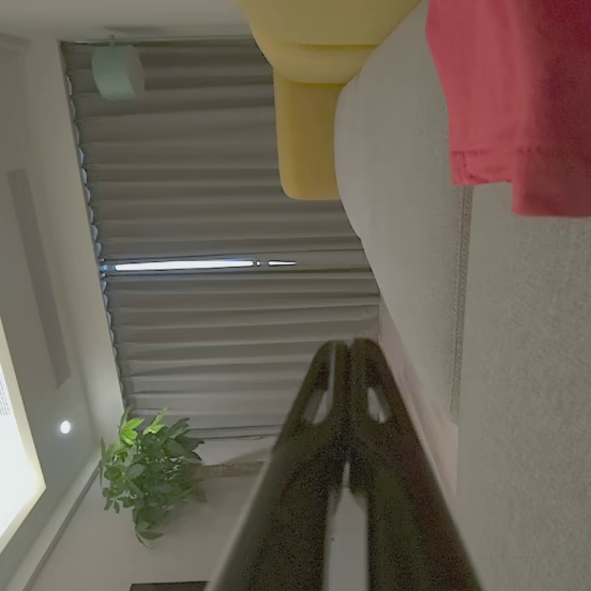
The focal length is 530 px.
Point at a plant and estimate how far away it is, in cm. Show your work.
Pixel: (150, 460)
Edges: (105, 505), (190, 437)
Apparent size = √((190 − 105)² + (505 − 437)²) = 109 px
Physical size ≈ 69.5 cm
Depth = focal length × physical size / apparent size = 530 × 69.5 / 109 = 337.9 cm
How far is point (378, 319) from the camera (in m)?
3.963
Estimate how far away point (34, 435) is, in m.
3.369
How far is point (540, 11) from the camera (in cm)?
12.5
